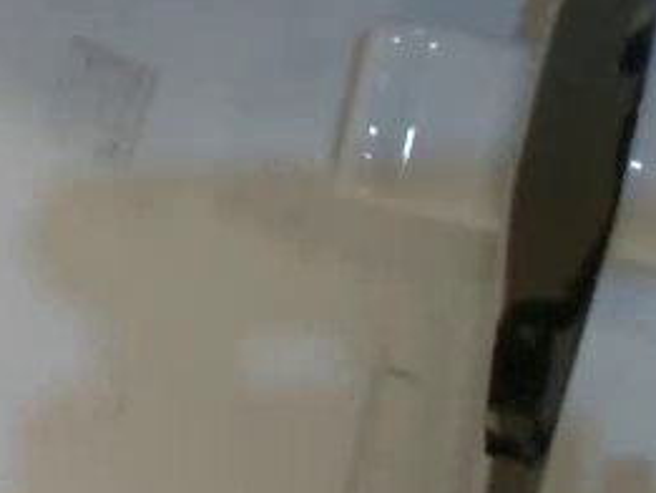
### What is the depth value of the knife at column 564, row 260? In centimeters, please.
The distance from the camera to the knife at column 564, row 260 is 24.6 cm.

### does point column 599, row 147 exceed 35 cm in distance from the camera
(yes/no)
no

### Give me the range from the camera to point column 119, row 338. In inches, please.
The camera is separated from point column 119, row 338 by 11.1 in.

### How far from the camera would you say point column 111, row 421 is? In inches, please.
Point column 111, row 421 is at a depth of 11.2 in.

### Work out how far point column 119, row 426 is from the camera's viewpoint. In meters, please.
Point column 119, row 426 appears at a camera distance of 0.283 m.

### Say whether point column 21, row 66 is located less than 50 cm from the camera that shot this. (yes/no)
yes

